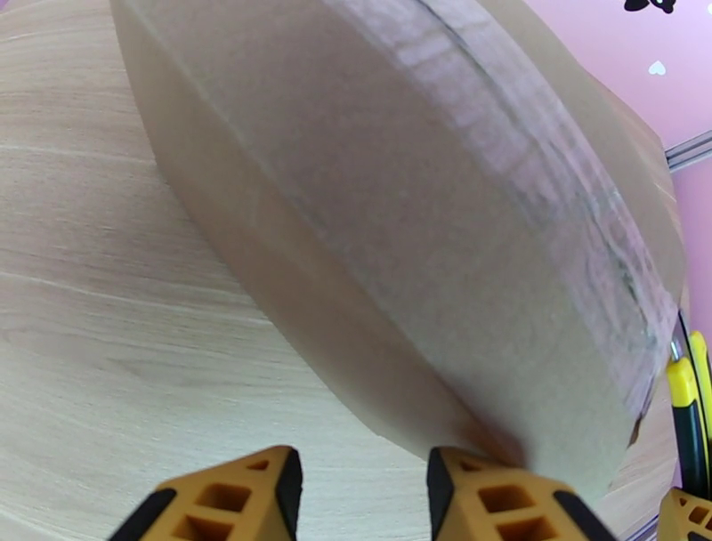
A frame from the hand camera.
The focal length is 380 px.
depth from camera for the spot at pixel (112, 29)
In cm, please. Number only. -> 20.3
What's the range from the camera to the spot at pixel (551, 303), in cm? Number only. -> 6.9
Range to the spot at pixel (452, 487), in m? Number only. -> 0.068
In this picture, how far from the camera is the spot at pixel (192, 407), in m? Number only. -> 0.192
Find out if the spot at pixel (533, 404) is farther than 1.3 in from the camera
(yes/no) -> yes
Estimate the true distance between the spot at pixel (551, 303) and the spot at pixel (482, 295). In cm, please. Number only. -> 1.8
